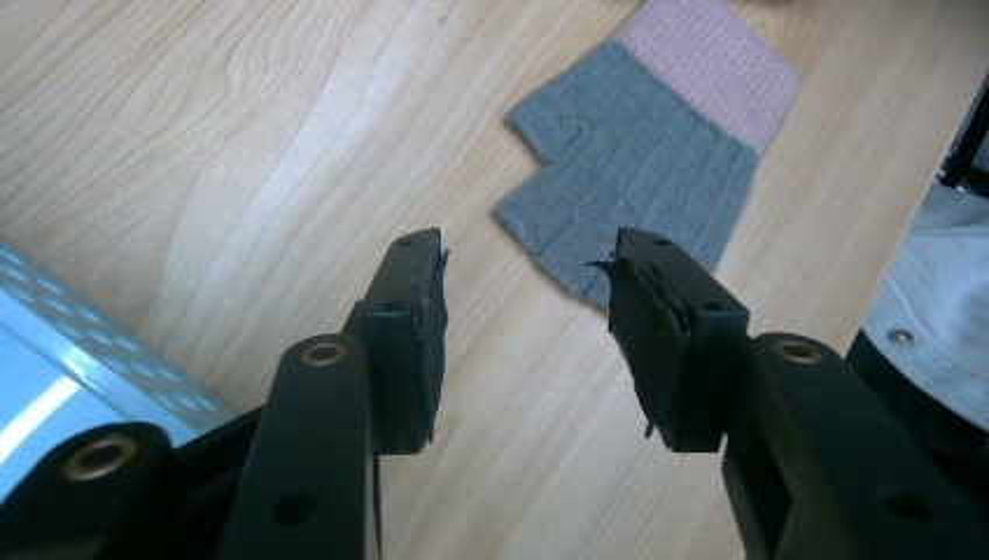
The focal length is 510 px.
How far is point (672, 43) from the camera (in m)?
0.223
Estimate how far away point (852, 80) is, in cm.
25.9
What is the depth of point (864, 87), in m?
0.260
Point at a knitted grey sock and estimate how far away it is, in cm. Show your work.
Position in the image: (623, 122)
Opposite edges: (568, 70), (729, 231)
Size in the image = sqrt((729 - 568)^2 + (231 - 70)^2) = 228 px
Physical size ≈ 9.9 cm
Distance = focal length * physical size / size in the image = 510 * 9.9 / 228 = 22.1 cm
